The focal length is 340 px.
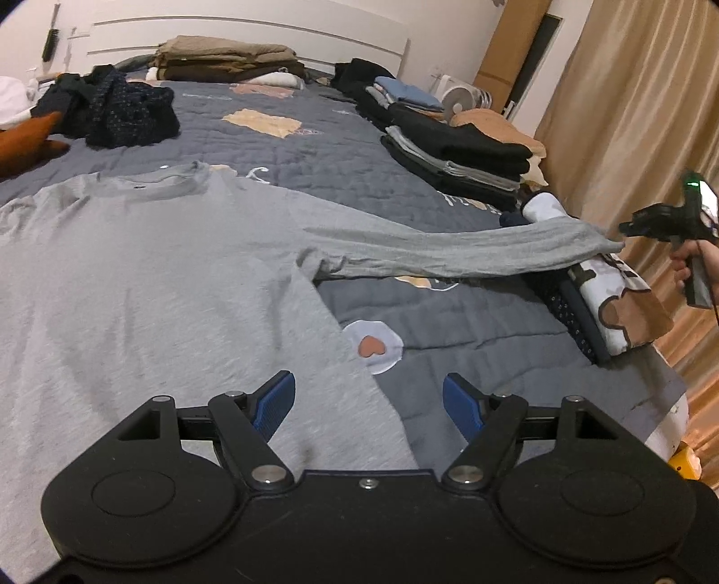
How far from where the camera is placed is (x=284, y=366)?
0.251 meters

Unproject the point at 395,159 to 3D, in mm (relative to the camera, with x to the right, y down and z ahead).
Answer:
(67, -343, 799)

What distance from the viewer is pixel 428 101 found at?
3.353 ft

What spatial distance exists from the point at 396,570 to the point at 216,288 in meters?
0.290

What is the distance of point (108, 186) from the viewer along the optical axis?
0.348 metres

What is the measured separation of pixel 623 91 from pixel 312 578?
1.679 meters

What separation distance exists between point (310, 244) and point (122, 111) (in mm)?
493

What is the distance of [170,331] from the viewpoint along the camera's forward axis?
0.238 metres

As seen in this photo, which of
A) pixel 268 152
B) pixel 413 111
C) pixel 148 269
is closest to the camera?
pixel 148 269

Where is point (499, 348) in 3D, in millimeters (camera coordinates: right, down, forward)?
(147, 60, 359)

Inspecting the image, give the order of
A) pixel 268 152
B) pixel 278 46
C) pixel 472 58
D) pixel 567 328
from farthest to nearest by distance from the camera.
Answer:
pixel 472 58, pixel 278 46, pixel 268 152, pixel 567 328

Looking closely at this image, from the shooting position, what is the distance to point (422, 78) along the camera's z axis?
1.696 meters

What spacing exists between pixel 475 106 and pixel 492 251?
1602mm

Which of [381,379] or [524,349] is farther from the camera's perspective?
[524,349]

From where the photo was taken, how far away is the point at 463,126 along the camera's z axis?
0.834 m

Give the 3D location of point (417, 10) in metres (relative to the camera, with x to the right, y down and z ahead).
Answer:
(0.274, -1.603, 1.369)

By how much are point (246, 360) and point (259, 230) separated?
191 millimetres

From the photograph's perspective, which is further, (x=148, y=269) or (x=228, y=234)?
(x=228, y=234)

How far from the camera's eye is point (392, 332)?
1.092 feet

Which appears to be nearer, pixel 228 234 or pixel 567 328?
pixel 228 234

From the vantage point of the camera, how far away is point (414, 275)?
1.367 ft

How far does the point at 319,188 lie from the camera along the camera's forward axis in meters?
0.540

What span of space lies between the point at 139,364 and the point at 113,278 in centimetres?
10.7
